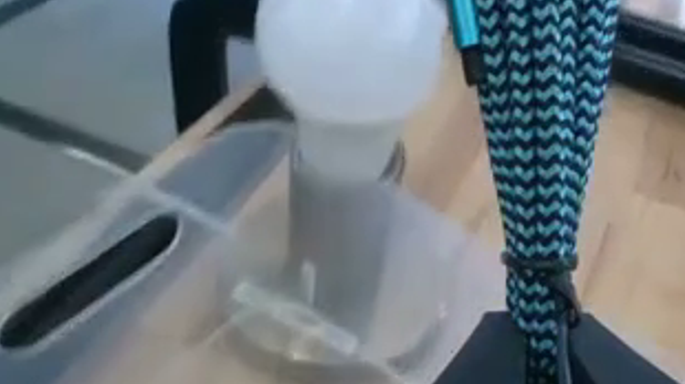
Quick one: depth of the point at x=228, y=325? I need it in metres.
0.284
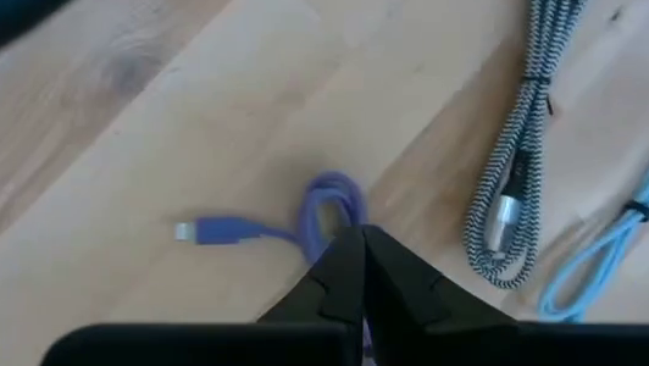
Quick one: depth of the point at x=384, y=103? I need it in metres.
0.156
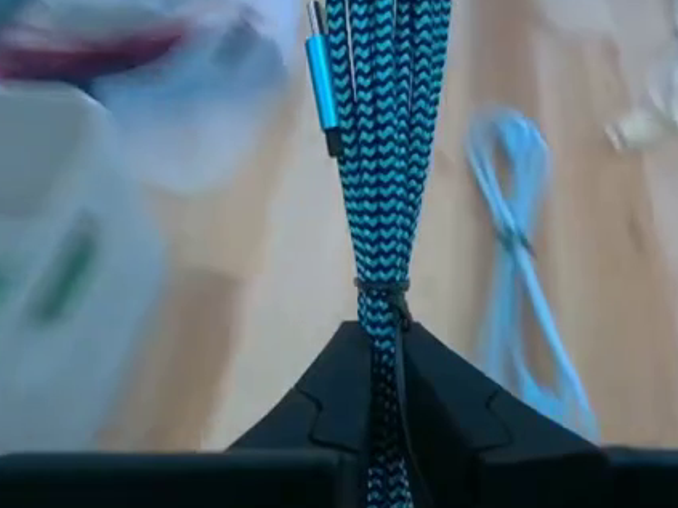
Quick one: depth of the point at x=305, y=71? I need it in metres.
0.308
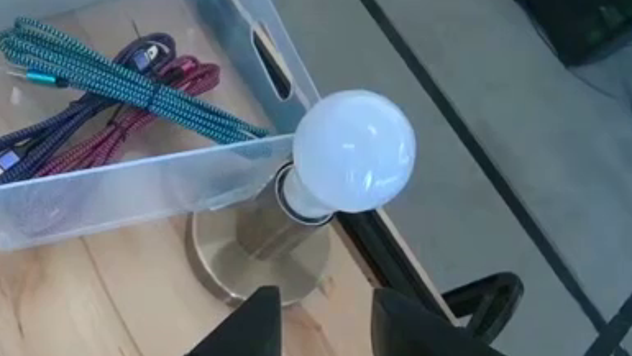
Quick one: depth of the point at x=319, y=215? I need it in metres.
0.290
